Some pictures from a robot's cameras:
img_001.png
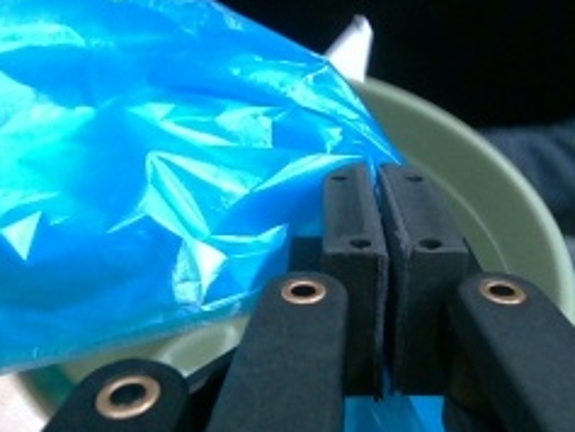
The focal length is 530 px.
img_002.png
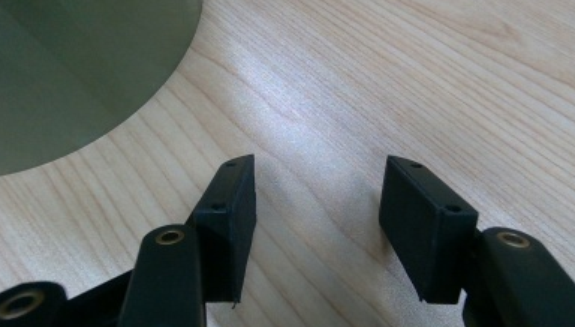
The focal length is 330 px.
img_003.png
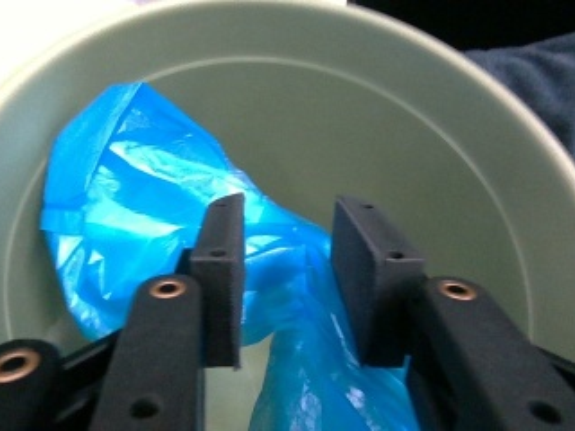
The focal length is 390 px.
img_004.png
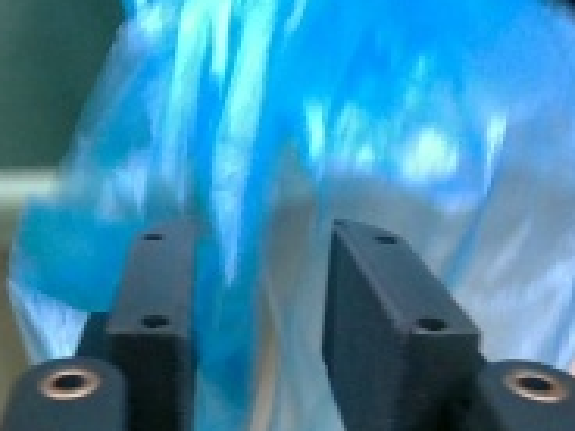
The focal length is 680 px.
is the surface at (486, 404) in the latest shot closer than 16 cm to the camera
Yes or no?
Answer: Yes.
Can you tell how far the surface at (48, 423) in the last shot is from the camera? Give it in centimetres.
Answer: 6.1 cm.
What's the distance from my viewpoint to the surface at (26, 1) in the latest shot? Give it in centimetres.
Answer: 27.6 cm.
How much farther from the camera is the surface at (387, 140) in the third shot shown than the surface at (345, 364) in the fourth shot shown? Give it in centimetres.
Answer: 11.5 cm.
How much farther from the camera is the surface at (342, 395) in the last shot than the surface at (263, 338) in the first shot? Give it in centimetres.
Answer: 3.4 cm.
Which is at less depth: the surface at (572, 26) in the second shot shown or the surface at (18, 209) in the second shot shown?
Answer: The surface at (18, 209) in the second shot shown.
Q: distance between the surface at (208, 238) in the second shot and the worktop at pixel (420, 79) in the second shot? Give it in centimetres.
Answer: 10.5 cm.
